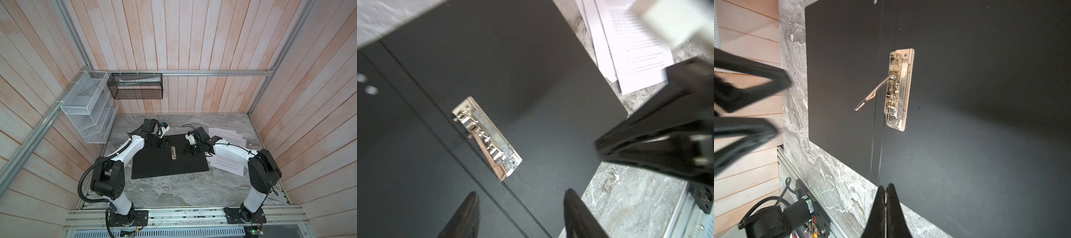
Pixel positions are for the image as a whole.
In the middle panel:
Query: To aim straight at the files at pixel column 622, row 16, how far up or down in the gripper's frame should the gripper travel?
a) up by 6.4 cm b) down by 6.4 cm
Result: a
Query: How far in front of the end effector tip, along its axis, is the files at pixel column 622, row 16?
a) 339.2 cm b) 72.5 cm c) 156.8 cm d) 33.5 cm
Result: d
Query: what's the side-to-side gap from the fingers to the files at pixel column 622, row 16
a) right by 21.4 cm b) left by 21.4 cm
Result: a
